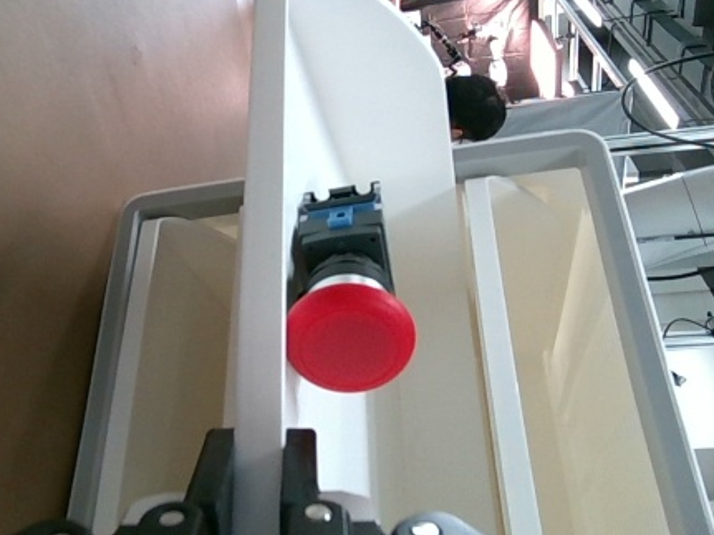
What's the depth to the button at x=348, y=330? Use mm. The camera is 190 mm from the button at x=348, y=330.
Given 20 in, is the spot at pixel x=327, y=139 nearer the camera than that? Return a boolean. true
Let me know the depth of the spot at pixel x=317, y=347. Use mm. It's roughly 191 mm from the lens.
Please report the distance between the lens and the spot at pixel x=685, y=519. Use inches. Looks like 10.9 in.
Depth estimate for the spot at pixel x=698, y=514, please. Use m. 0.275 m or so.
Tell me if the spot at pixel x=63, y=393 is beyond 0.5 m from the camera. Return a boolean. false
